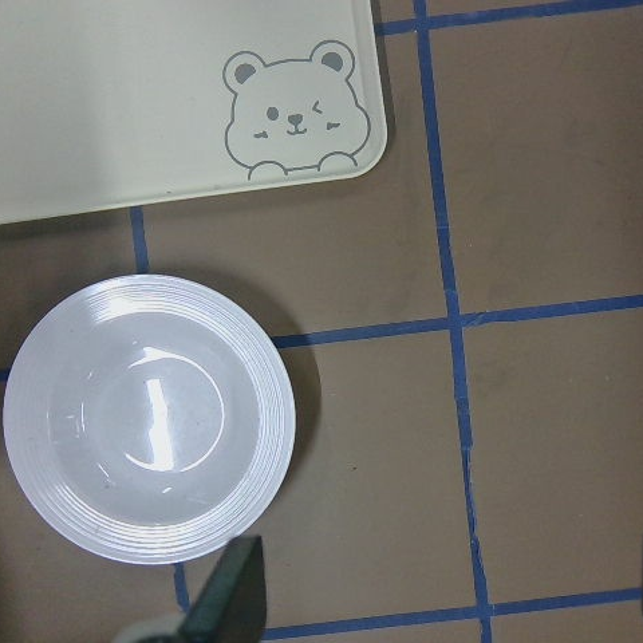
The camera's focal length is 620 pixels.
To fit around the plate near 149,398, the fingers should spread 221 millimetres.
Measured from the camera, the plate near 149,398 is 499 millimetres away.
